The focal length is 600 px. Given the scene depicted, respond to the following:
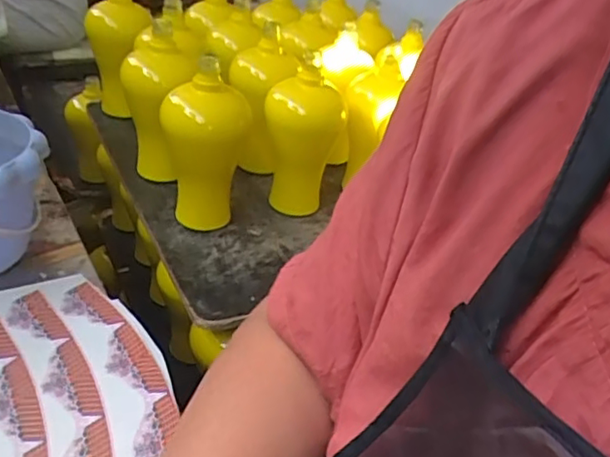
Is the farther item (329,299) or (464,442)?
(329,299)

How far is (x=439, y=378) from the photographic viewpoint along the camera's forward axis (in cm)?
23.0

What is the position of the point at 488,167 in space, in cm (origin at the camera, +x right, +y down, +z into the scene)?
(7.1, -2.3, 22.8)

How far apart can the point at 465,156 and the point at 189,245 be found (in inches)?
20.55

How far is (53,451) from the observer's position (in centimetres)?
39.2

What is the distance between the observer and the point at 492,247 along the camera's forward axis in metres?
0.23

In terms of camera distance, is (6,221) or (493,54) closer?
(493,54)

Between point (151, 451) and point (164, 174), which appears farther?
point (164, 174)

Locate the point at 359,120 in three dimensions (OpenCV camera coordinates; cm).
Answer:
(7.0, -13.9, 76.8)

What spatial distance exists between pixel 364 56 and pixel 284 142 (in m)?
0.25

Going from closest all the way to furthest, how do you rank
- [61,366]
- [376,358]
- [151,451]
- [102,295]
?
1. [376,358]
2. [151,451]
3. [61,366]
4. [102,295]

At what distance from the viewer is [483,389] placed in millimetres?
207

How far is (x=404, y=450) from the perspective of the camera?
23.4cm

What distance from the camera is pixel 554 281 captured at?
208 millimetres

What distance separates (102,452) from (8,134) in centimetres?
29.7

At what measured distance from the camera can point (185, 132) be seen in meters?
0.62

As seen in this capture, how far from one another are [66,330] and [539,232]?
39.3cm

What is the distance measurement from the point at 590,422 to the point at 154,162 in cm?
66.6

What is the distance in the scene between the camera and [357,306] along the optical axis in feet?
0.97

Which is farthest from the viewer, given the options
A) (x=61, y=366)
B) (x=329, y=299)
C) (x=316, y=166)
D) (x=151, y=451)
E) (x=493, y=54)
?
(x=316, y=166)

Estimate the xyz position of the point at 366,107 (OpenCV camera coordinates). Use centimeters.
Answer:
(7.9, -15.6, 76.7)

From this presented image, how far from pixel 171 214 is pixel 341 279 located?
497 millimetres

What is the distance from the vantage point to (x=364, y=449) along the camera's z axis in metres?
0.25
